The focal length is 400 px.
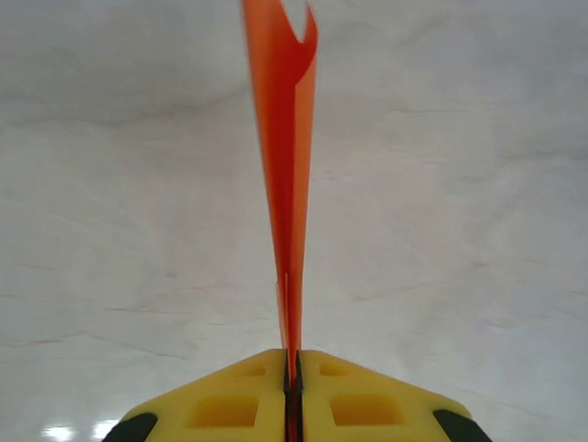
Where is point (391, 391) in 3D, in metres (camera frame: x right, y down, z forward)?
(0.017, 0.030, 0.070)

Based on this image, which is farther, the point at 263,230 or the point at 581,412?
the point at 581,412

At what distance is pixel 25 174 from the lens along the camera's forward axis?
21.0 centimetres

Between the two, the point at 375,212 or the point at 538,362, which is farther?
the point at 538,362

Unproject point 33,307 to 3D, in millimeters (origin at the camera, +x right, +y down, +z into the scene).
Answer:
(-141, 47, 211)

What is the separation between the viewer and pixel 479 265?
288 mm

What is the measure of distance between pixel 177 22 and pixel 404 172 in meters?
0.171

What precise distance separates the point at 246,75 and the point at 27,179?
0.446 ft

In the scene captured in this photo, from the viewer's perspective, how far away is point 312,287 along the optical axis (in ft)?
0.833

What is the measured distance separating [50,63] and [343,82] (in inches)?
6.76

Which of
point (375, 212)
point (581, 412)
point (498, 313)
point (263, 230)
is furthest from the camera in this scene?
point (581, 412)

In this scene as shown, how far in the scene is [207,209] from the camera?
0.774 feet

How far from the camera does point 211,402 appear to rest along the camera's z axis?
0.071m

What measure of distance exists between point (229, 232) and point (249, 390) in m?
0.173

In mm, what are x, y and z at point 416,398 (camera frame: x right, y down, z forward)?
(21, 30, 67)

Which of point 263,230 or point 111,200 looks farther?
point 263,230

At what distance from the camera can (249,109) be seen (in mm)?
242

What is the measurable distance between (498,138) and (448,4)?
10.2cm

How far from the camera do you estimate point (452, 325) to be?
28.2 centimetres

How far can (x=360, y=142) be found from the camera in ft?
0.860

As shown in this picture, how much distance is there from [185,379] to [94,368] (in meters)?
0.051

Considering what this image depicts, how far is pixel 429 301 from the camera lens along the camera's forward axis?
277 mm

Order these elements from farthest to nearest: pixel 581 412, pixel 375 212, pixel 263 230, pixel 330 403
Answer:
pixel 581 412
pixel 375 212
pixel 263 230
pixel 330 403
